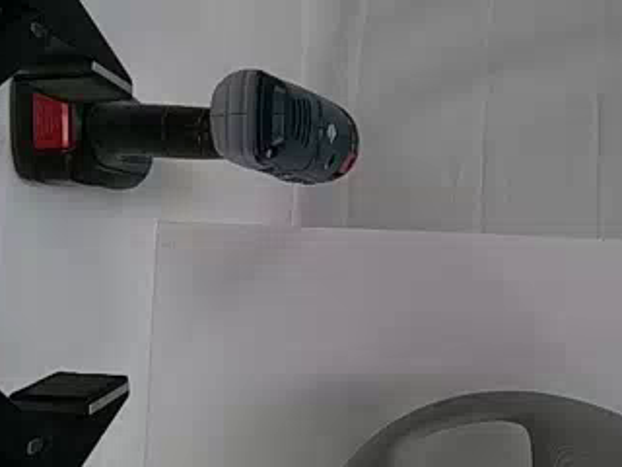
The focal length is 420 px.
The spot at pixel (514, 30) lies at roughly 89.8 centimetres from the camera.
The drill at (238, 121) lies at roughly 18.2 centimetres from the camera.
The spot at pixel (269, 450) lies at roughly 34.5 centimetres from the camera.
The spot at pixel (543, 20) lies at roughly 88.9 centimetres from the camera.
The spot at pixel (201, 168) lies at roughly 45.6 centimetres from the camera.
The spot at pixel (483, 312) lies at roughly 32.4 centimetres from the camera.
